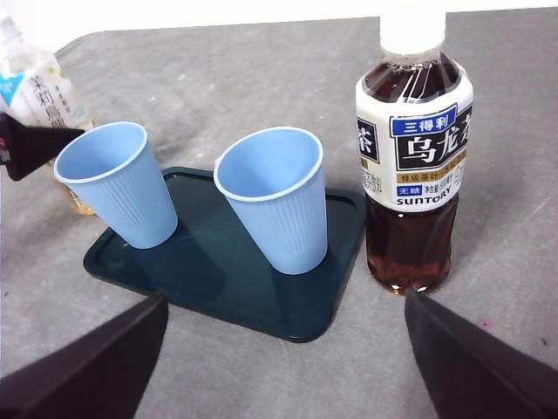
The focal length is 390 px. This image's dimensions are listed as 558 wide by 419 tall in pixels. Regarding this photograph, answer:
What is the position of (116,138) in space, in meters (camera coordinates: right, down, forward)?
(-0.157, -0.065, 0.366)

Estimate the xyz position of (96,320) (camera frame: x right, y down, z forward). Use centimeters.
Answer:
(-17.2, 10.2, 35.8)

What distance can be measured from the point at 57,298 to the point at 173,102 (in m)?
0.339

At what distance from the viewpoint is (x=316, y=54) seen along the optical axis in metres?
0.618

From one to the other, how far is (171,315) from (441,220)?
23.6 cm

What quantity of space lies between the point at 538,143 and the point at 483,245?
0.473 feet

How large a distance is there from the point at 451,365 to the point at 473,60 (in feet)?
1.713

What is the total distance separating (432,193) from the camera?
0.755 feet

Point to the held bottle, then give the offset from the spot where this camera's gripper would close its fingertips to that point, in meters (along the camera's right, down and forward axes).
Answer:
(35,83), offset (-0.223, -0.140, 0.226)

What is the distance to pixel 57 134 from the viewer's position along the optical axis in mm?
374

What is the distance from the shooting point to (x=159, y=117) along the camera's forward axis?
58.6cm

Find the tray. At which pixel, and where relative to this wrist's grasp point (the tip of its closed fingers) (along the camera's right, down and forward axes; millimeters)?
(218, 288), offset (-61, 42, 226)

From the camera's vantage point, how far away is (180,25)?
2.684ft

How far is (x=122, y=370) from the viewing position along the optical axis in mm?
95

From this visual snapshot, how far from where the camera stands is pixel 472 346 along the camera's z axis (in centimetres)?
8.6

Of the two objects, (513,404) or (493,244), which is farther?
(493,244)

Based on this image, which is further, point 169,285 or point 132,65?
point 132,65

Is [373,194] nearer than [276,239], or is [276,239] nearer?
[373,194]

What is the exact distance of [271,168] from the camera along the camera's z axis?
0.330 meters
